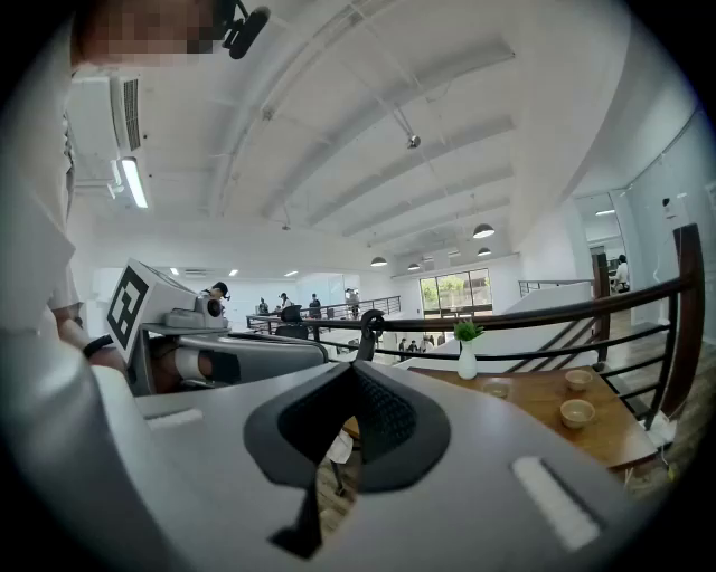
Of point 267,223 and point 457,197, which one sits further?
point 267,223

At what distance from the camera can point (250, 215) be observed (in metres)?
4.314

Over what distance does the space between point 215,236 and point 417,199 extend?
5.989 meters

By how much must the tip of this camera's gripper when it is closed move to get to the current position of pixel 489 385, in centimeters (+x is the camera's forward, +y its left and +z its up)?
(49.1, -64.4, -45.4)

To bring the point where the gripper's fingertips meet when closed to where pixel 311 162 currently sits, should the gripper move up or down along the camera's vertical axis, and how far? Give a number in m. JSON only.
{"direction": "up", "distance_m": 2.284}

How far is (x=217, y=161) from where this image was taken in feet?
6.794

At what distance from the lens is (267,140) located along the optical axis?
2.165 metres

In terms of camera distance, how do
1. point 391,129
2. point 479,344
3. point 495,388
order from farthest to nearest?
1. point 391,129
2. point 479,344
3. point 495,388

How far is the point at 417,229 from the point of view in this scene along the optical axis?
5.809 metres

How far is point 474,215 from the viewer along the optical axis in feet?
15.804

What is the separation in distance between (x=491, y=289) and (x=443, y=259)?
2.498m

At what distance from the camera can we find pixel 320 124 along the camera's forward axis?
6.836 ft

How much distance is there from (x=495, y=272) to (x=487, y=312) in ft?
5.739

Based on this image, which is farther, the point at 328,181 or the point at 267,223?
the point at 267,223

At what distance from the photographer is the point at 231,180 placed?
258.9 centimetres

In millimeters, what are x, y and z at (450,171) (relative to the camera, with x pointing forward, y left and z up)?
(3355, -2291, 2575)

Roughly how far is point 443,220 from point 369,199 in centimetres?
279.4

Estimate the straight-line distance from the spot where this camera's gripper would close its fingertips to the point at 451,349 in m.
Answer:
2.811

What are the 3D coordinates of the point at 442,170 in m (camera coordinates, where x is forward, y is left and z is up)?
(3.350, -2.074, 2.565)

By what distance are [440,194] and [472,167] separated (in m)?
1.160

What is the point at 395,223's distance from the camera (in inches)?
224.64

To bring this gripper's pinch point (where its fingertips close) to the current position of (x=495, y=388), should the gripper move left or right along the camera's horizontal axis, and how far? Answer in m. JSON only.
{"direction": "right", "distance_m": 0.649}

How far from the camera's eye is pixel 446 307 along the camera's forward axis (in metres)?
6.724

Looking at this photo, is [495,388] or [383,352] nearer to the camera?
[495,388]

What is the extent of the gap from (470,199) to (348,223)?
401.2cm

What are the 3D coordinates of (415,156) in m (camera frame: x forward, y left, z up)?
(3.011, -1.283, 2.567)

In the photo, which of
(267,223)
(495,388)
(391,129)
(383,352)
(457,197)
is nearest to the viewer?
(495,388)
